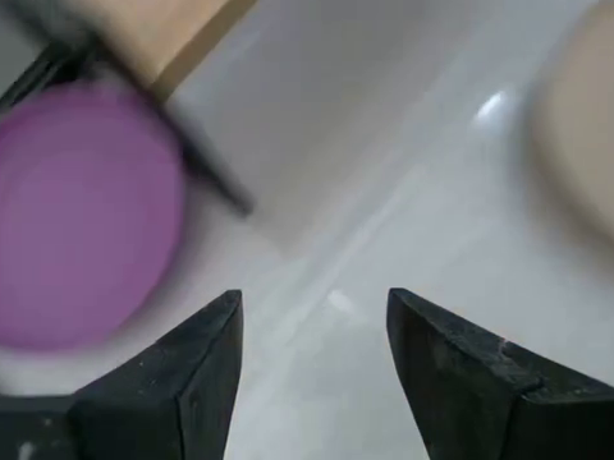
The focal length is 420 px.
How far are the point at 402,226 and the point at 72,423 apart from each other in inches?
10.07

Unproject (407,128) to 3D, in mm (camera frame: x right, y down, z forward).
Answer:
(69, -71, 292)

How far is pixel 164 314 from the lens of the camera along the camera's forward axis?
280mm

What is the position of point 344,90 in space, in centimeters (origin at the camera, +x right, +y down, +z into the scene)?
(2.7, -10.3, 30.6)

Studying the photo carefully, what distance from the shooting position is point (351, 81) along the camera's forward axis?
30.8 cm

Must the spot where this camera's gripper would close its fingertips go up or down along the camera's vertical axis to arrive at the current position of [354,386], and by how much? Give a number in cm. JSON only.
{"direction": "down", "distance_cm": 7.6}

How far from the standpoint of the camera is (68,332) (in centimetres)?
27.7

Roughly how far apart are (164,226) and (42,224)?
0.107 metres

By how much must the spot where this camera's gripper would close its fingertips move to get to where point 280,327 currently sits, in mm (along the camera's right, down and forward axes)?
(-21, 43, 159)

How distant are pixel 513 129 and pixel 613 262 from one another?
0.101 m

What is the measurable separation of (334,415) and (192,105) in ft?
0.808

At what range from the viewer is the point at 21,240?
30.7cm

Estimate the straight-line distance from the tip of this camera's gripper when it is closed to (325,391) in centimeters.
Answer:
16.6

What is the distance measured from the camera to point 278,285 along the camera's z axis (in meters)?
0.276

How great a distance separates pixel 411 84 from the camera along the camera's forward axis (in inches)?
11.82

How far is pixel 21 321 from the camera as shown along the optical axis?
0.283 metres

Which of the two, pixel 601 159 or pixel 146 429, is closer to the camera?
pixel 146 429

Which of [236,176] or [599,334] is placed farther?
[236,176]

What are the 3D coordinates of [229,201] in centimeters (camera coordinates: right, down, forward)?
(-5.6, -2.1, 29.6)

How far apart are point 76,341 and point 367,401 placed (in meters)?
0.199

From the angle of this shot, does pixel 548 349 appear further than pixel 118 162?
No

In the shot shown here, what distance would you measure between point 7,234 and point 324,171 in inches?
9.89

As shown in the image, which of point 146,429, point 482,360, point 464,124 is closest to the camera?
point 146,429

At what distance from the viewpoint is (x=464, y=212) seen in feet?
0.894

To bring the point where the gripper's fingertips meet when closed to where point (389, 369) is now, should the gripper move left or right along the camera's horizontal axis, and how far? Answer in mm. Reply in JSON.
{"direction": "right", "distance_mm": 46}

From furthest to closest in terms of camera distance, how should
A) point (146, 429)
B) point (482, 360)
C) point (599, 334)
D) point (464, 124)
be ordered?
point (464, 124), point (599, 334), point (482, 360), point (146, 429)

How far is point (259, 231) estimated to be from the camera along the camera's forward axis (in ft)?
0.942
